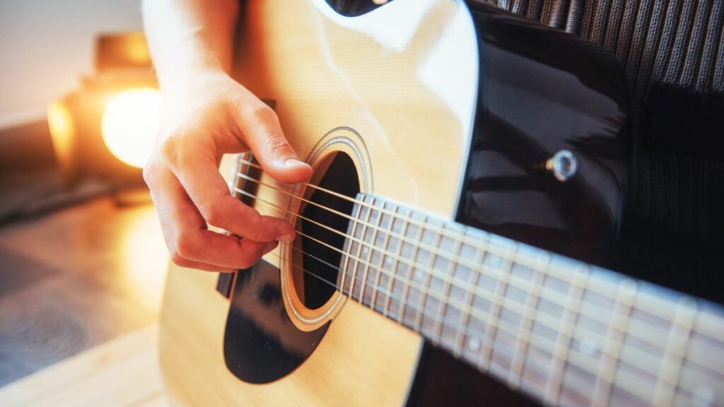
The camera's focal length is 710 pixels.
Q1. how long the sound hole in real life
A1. Approximately 3.9 inches.

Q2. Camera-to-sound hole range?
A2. Approximately 17.8 inches.

